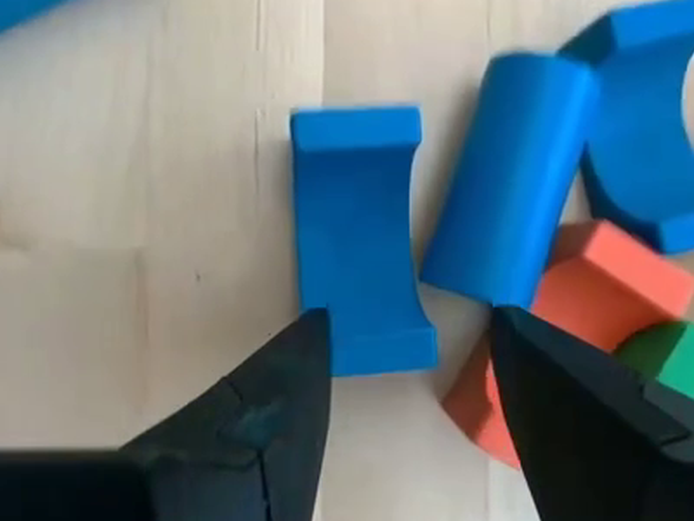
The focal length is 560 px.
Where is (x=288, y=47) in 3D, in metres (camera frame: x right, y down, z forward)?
(-0.016, -0.058, 0.151)

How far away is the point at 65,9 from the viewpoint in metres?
0.14

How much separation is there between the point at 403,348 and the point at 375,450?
4.0 centimetres

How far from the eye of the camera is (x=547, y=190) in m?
0.13

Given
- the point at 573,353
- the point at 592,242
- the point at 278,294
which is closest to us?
the point at 573,353

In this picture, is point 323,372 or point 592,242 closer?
point 323,372

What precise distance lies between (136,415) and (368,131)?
96 mm

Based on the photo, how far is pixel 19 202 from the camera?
14.5 centimetres

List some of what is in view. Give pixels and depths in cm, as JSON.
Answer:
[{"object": "blue arch block", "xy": [358, 235], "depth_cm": 14.0}]

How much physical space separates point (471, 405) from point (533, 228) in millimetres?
46

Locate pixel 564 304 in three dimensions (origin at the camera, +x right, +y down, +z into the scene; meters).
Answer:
(0.055, 0.011, 0.141)

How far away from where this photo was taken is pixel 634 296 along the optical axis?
0.439ft

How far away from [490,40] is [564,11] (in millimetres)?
24

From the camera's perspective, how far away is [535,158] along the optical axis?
0.13m

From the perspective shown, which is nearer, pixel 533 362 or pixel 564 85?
pixel 533 362

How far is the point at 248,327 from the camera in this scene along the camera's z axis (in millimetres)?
152

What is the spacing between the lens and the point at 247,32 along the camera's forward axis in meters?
0.15

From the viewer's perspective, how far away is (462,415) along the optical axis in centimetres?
14.2
